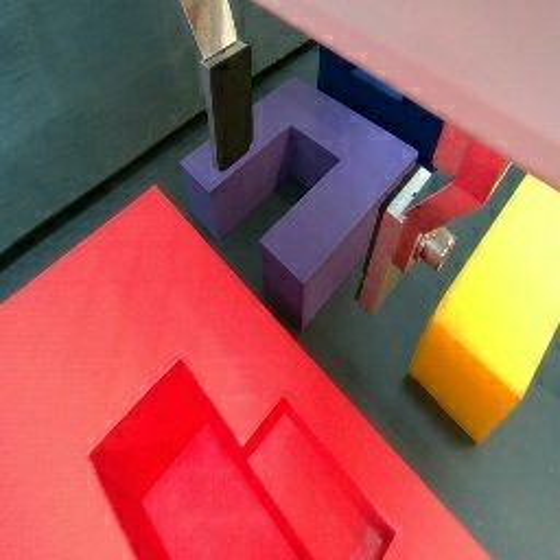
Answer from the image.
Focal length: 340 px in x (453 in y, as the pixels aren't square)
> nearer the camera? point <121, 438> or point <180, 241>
Point <121, 438>
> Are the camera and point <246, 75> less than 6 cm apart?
No
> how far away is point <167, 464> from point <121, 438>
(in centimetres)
3.6 cm
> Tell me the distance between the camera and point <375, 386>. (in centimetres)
16.3 cm
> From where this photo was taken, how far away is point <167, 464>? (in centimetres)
13.9 cm
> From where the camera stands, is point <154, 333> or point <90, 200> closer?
Point <154, 333>
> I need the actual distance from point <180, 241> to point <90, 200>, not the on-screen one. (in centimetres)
13.6 cm
